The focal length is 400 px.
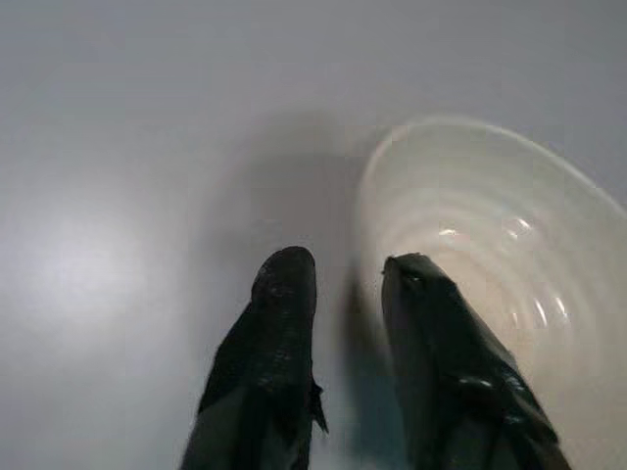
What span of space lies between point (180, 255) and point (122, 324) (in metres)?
0.03

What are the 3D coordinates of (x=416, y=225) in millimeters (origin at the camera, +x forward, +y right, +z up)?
(183, 47, 4)

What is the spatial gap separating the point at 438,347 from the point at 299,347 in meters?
0.02

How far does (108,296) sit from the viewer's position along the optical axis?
14.1cm

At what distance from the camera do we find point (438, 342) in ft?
0.22

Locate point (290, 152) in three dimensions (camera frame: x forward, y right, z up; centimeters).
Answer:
(20.9, -1.3, 4.3)

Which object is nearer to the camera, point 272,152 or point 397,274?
point 397,274

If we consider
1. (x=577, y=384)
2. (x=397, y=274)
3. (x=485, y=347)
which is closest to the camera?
(x=485, y=347)

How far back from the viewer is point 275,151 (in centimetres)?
20.6

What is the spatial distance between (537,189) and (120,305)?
18.1 centimetres

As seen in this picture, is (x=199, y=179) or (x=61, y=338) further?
(x=199, y=179)

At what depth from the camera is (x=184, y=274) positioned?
0.15 m

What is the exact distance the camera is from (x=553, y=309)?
0.605 feet

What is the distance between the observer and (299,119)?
22.5 cm

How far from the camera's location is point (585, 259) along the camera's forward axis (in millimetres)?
181

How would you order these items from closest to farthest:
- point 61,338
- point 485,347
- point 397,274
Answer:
point 485,347 < point 397,274 < point 61,338

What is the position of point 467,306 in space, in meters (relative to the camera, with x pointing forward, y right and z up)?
(0.076, 0.029, -0.014)

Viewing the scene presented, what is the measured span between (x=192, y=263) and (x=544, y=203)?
159 mm

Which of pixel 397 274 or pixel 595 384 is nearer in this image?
pixel 397 274

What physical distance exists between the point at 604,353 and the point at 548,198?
7.2cm

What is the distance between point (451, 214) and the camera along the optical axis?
18.8 cm

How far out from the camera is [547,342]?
181 millimetres

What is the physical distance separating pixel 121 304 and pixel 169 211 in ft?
0.14
